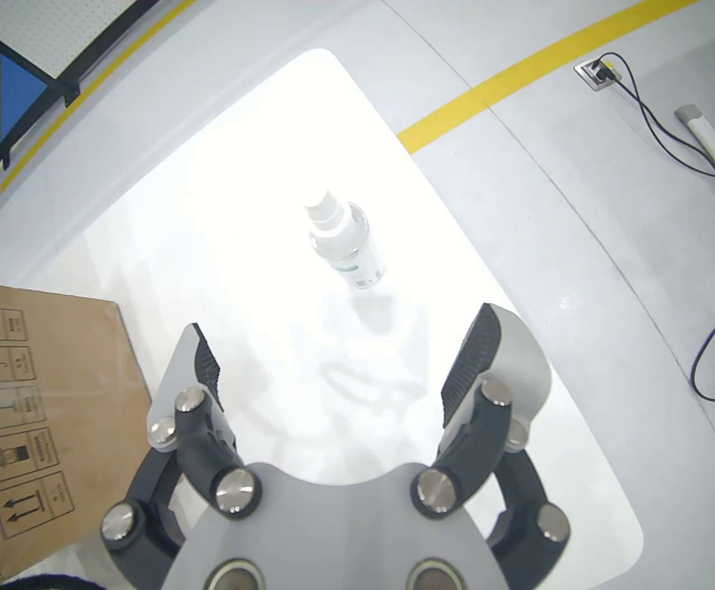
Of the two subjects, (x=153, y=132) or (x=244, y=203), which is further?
(x=153, y=132)

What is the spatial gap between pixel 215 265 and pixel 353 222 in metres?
0.21

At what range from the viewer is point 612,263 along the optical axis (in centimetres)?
70.5

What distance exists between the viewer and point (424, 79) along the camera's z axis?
94.4 cm

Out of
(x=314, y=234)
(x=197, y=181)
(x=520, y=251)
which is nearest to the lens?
(x=314, y=234)

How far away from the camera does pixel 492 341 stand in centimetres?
8.5

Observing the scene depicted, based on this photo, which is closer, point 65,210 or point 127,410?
point 127,410

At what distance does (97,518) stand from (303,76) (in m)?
0.47

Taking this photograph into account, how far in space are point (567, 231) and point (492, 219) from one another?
0.21m

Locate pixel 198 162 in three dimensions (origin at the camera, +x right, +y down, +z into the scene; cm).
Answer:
(-18.1, -16.2, 32.4)

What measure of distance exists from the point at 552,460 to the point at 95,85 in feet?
8.27

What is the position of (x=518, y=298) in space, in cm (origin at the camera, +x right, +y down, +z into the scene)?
(49.7, 1.4, 75.8)

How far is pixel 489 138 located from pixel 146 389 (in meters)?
1.08

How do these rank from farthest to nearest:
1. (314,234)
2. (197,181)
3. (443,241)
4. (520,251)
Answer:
1. (520,251)
2. (197,181)
3. (443,241)
4. (314,234)

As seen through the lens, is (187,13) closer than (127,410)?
No

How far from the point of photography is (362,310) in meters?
0.25

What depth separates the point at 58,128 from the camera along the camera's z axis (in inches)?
59.22

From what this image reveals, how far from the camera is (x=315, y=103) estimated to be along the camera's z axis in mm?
292

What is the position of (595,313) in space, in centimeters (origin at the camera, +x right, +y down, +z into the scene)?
(69.0, 5.1, 70.2)

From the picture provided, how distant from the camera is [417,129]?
35.94 inches

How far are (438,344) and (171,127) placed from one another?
5.223ft

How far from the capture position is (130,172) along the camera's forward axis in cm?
125.5

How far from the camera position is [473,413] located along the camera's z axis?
0.236 ft
